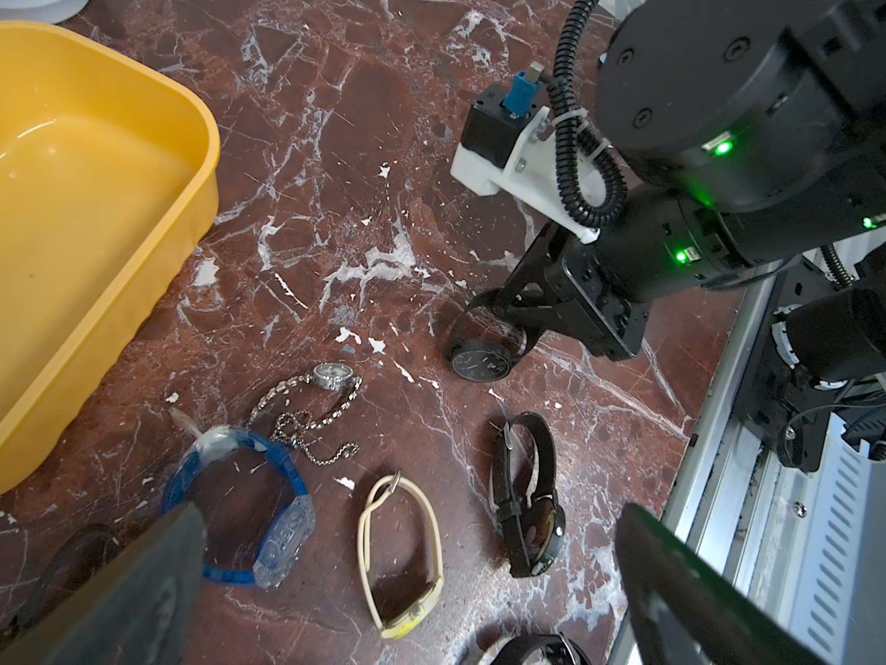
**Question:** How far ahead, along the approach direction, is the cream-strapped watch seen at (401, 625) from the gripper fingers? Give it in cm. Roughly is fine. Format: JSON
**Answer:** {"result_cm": 5}

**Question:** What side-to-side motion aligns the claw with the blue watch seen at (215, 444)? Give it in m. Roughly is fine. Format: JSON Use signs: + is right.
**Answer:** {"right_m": -0.11}

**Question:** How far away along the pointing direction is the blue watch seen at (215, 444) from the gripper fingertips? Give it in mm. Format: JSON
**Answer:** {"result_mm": 105}

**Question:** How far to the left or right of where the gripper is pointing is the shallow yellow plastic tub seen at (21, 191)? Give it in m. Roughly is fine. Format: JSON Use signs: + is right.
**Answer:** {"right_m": -0.25}

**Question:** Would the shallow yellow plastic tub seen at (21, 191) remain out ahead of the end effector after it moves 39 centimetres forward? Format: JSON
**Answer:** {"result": false}

